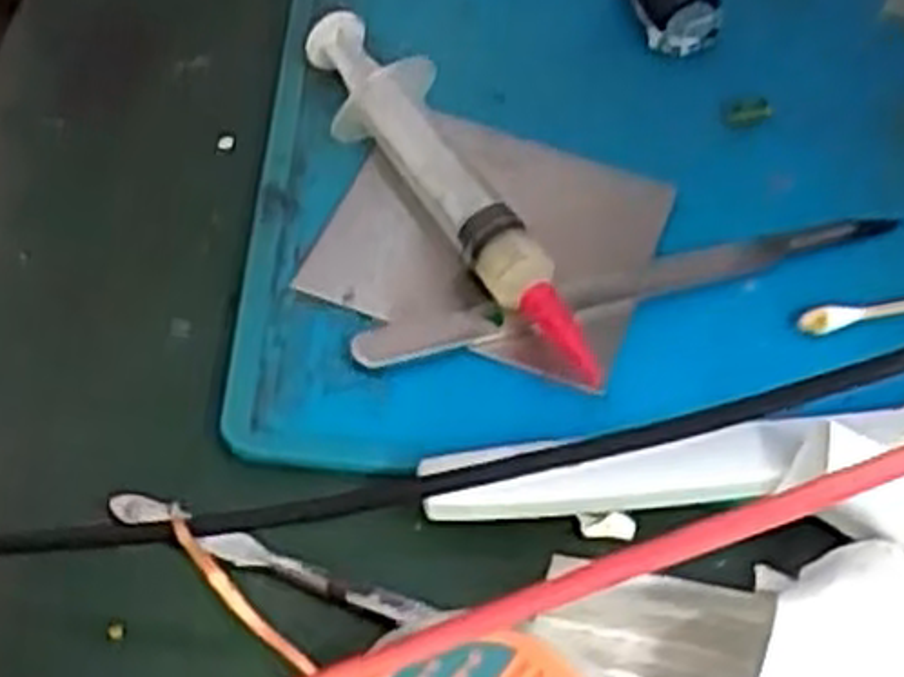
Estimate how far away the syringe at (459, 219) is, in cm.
28.0
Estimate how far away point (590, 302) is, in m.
0.276
